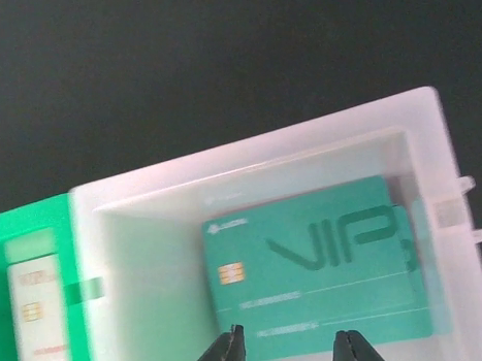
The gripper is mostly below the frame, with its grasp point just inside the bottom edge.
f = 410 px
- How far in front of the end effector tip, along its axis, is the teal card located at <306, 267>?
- 7.6 centimeters
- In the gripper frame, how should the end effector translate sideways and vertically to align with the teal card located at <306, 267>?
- right 0.8 centimeters; down 2.7 centimeters
